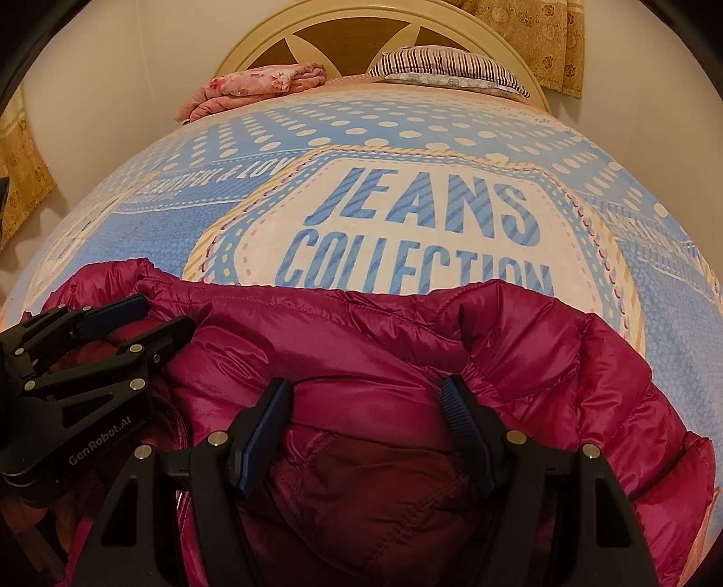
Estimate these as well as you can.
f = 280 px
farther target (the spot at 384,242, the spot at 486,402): spot at 384,242
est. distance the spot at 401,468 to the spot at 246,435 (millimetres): 51
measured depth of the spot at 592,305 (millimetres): 132
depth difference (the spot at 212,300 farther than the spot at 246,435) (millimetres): 62
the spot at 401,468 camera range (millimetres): 81
